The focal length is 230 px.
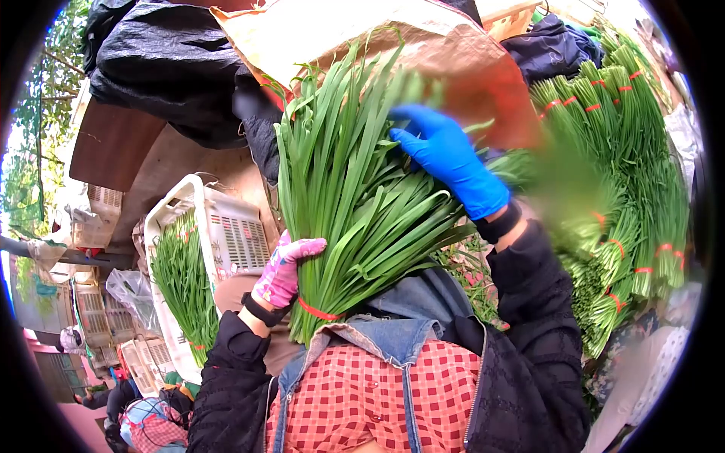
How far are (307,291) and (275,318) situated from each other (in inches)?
2.75

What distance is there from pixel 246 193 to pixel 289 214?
74.6 centimetres

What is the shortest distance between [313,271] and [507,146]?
0.588 meters

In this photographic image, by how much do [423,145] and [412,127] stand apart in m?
0.053

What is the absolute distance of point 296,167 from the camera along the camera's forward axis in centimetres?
25.1

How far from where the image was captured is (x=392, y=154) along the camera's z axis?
30.4cm

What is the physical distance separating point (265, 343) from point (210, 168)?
0.997m

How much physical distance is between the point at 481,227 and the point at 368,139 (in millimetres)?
167

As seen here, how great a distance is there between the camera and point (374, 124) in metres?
0.255

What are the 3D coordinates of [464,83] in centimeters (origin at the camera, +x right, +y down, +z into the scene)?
(20.7, -28.2, 36.5)

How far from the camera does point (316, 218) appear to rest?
29.0 cm

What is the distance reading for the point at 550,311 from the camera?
18.0 centimetres

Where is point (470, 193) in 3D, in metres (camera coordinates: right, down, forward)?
(0.115, -0.034, 0.227)

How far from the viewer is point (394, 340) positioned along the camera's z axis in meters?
0.250

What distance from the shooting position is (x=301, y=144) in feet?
0.864

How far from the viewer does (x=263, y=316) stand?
11.75 inches

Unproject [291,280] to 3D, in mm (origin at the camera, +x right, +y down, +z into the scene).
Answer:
(-97, 75, 304)

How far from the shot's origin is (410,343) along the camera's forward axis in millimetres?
240
